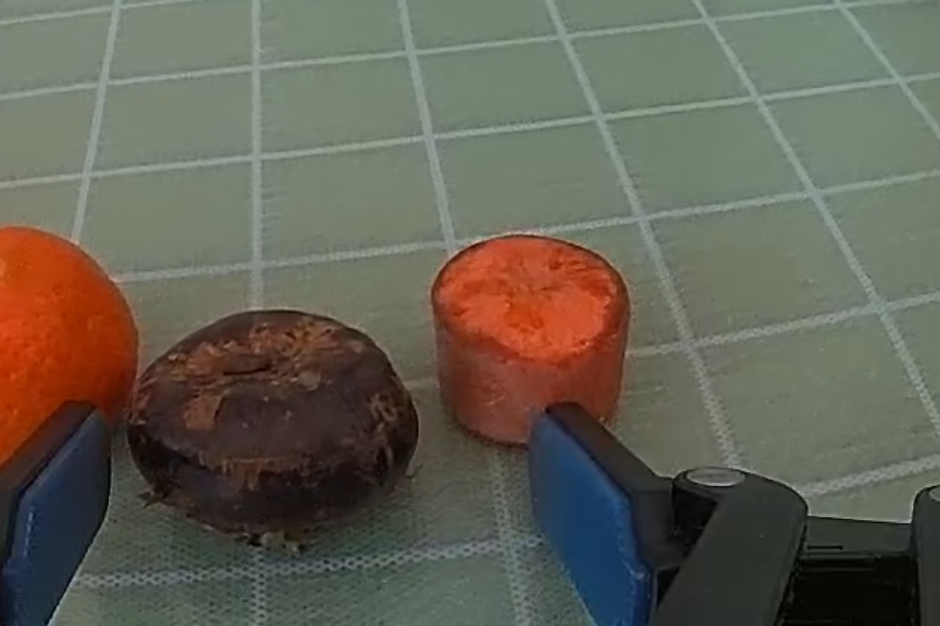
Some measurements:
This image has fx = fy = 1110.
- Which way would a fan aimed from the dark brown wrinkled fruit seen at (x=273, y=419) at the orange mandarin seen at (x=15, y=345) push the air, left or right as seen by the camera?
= left
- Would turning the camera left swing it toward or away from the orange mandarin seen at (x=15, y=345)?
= toward
